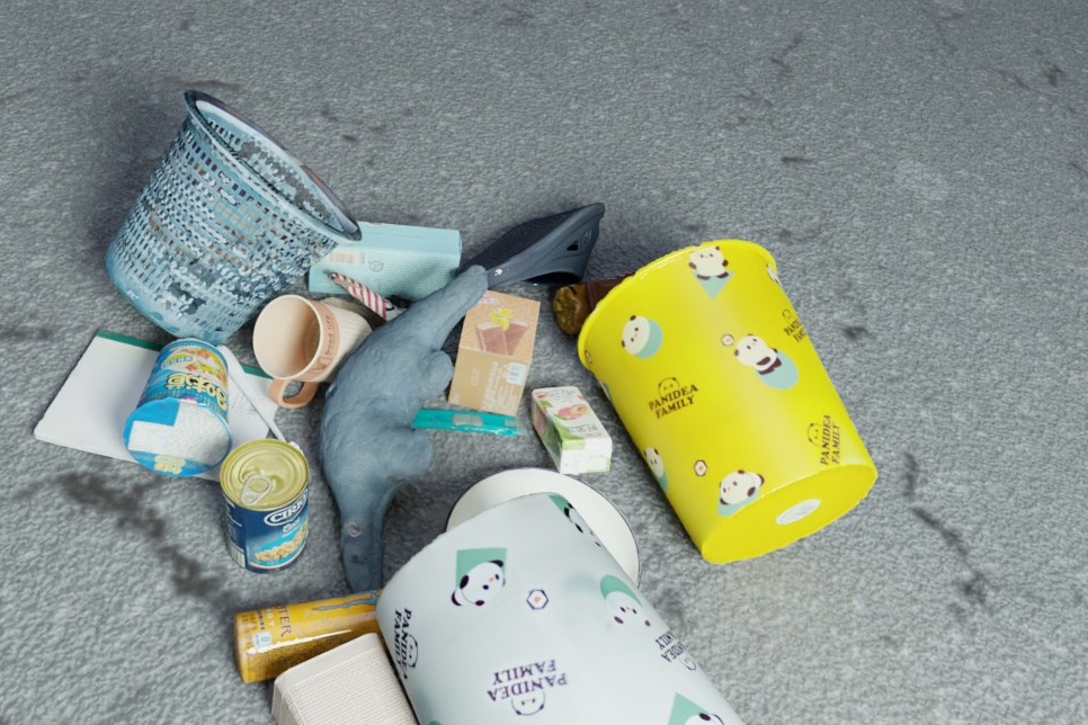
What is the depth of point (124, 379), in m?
1.041
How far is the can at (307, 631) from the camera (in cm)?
88.5
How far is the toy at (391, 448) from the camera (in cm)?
101.1
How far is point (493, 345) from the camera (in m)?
1.079
